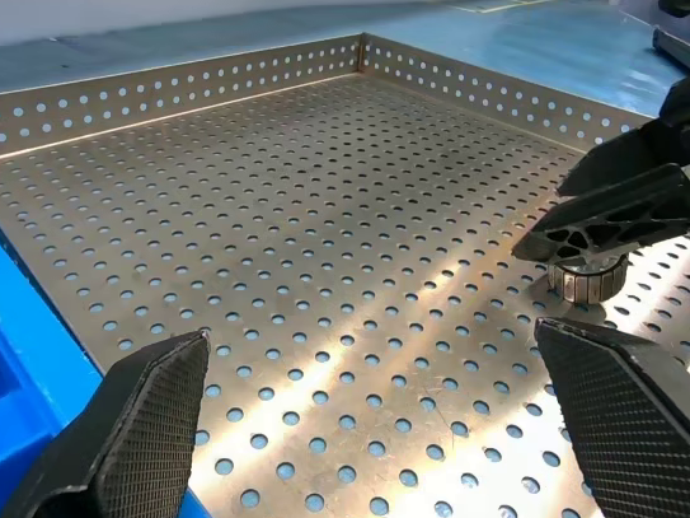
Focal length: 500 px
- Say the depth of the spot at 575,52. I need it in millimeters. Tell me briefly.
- 699 mm.
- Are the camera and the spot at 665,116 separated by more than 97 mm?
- yes
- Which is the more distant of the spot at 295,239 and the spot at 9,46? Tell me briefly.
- That's the spot at 9,46.
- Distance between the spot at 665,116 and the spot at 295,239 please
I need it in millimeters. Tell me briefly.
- About 179 mm.
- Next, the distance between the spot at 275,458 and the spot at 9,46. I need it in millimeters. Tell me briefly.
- About 554 mm, straight-line.
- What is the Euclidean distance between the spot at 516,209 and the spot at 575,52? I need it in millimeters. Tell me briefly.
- 488 mm
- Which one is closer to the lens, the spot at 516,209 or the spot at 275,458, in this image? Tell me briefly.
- Going with the spot at 275,458.
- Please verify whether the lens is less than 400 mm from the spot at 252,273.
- yes
